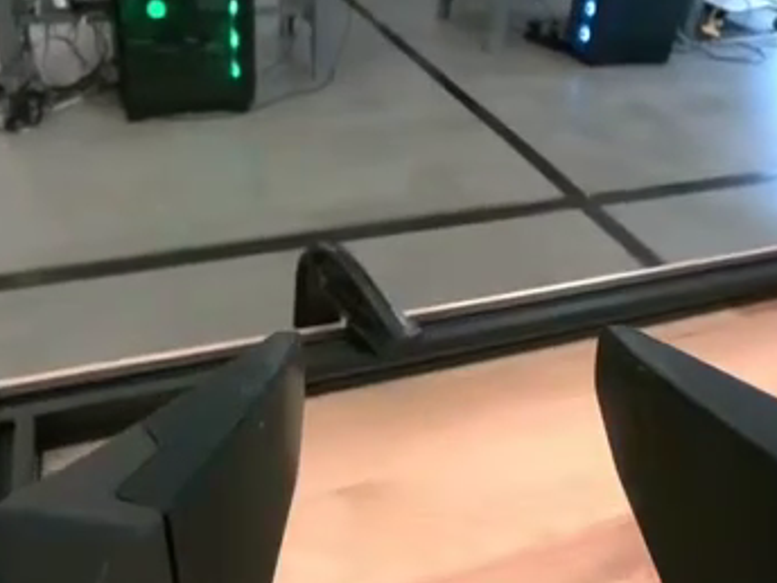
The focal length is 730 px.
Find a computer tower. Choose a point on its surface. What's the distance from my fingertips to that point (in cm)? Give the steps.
Where the fingertips would meet: pixel (447, 361), depth ≈ 11.0 cm
Computer tower: pixel (631, 7), depth ≈ 308.5 cm
Forward = object depth − fingertip depth = 308.5 − 11.0 = 297.5 cm
Right of the fingertips ≈ 105.3 cm
Down from the fingertips ≈ -97.4 cm
Distance = √(forward² + right² + down²) = √(297.5² + 105.3² + (-97.4)²) = 330.3 cm
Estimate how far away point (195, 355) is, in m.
0.314
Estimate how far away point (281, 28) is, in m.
3.071
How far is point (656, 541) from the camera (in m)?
0.089
